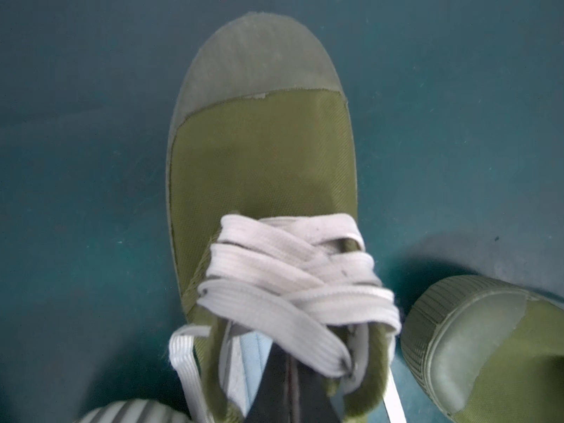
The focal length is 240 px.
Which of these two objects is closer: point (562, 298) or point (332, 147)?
point (332, 147)

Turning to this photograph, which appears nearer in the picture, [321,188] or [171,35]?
[321,188]

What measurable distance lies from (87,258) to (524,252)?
0.311 m

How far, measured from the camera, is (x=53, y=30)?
0.129 m

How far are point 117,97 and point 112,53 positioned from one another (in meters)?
0.022

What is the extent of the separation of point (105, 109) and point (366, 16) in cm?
16.8

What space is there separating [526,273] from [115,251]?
0.301 meters

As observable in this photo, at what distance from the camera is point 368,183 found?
161mm

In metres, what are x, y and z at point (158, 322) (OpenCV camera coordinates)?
(-0.076, 0.064, 0.151)

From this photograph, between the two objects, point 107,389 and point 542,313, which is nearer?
point 542,313

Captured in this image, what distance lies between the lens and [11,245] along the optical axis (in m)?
0.137

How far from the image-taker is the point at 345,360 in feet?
0.227

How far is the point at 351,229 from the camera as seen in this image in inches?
3.38

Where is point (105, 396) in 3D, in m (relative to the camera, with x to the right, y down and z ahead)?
(-0.108, 0.106, 0.152)

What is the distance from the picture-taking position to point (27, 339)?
0.143 meters

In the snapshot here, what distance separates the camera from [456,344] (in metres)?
0.136

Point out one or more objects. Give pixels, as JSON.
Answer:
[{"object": "pale blue insole", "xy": [250, 351]}]

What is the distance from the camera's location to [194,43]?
0.451ft
